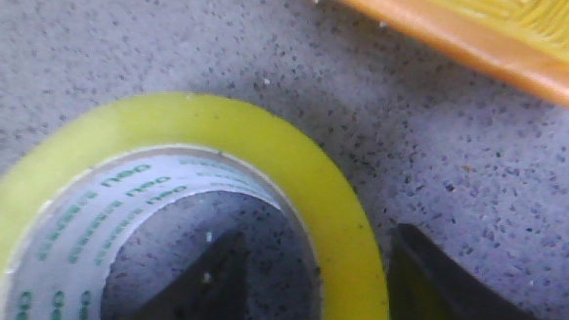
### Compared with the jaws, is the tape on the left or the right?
Left

